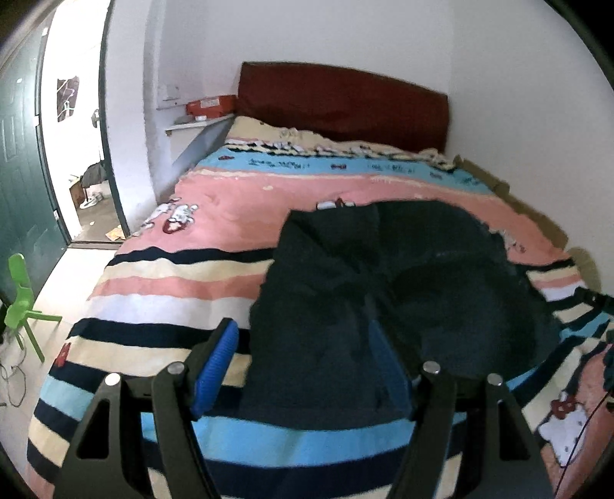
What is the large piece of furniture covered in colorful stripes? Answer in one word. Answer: Bed
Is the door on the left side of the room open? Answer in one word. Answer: Yes
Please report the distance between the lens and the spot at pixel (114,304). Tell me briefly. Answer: The depth of the spot at pixel (114,304) is 27.8cm.
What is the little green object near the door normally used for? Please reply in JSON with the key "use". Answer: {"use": "sitting on"}
